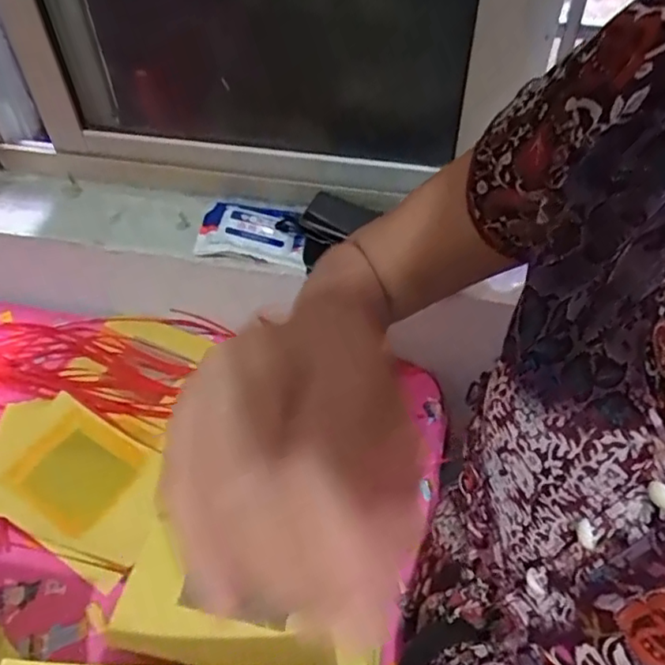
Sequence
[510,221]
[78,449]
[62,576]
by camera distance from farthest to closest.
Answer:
[78,449]
[62,576]
[510,221]

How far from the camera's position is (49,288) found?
2.954 feet

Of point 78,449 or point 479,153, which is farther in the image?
point 78,449

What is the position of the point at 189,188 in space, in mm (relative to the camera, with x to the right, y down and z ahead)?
(-197, -198, 822)

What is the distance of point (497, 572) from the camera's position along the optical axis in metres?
0.33

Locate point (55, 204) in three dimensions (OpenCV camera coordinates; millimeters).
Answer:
(-393, -182, 850)

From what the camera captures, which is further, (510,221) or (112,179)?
(112,179)

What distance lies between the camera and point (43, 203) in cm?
86.9

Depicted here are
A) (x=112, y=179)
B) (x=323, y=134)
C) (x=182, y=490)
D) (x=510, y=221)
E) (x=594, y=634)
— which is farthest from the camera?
(x=323, y=134)

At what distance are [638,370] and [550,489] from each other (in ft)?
0.24

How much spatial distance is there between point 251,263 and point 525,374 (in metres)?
0.52

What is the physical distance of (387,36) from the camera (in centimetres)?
124.5

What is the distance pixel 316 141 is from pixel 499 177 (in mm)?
1007

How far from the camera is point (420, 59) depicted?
4.087 feet

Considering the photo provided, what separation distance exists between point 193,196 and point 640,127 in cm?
66.5

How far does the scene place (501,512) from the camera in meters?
0.32

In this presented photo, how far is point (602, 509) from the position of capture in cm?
24.9

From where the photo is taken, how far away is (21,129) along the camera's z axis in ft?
3.81

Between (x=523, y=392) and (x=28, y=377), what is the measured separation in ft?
2.41

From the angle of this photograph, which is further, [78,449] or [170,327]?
[170,327]

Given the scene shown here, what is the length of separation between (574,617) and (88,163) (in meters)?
0.81

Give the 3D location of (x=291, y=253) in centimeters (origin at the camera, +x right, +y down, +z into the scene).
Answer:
(-5.1, -9.9, 75.3)

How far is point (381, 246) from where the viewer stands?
1.256ft
